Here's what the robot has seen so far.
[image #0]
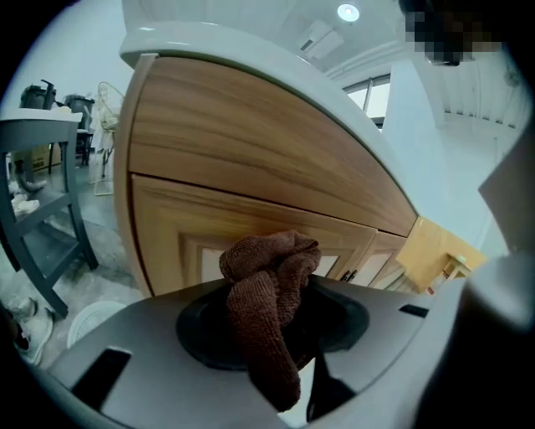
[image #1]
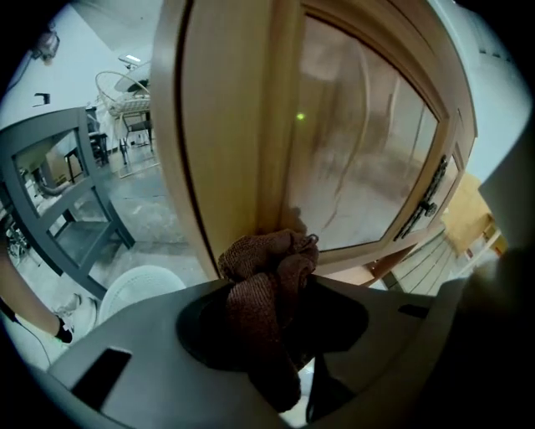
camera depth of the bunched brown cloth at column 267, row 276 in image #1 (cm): 6.9
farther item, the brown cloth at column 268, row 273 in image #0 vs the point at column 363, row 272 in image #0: point at column 363, row 272 in image #0
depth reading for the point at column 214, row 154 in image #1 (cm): 7.3
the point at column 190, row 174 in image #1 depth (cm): 7.7
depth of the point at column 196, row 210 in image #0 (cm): 7.1
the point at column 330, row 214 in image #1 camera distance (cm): 10.9
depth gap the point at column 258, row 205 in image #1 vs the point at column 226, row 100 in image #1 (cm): 3.9
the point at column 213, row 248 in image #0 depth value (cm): 8.5
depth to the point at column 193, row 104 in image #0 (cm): 4.4
